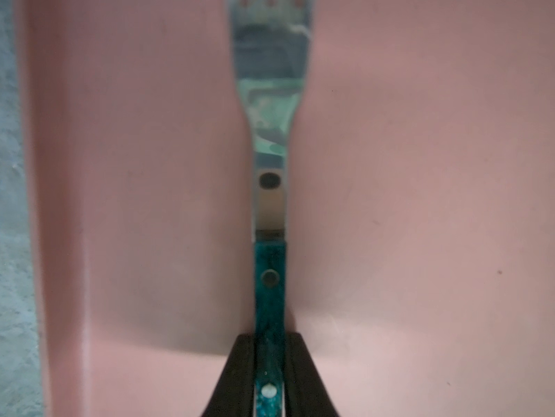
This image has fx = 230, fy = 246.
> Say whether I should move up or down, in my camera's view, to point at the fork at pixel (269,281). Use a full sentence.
As shown by the wrist cam, the gripper reaches the fork at pixel (269,281) in aim by moving up.
